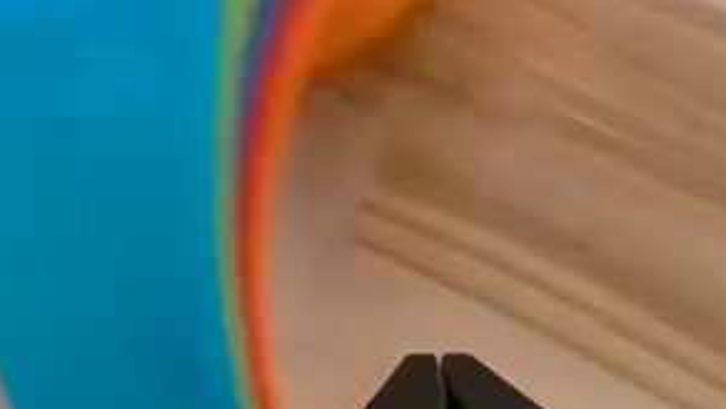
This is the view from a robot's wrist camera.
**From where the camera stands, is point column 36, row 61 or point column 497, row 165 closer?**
point column 36, row 61

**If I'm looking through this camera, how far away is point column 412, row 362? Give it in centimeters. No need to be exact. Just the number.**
10

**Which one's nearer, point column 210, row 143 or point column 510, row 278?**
point column 210, row 143

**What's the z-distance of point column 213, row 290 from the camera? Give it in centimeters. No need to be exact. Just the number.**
9

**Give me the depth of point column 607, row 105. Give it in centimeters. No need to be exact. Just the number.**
13

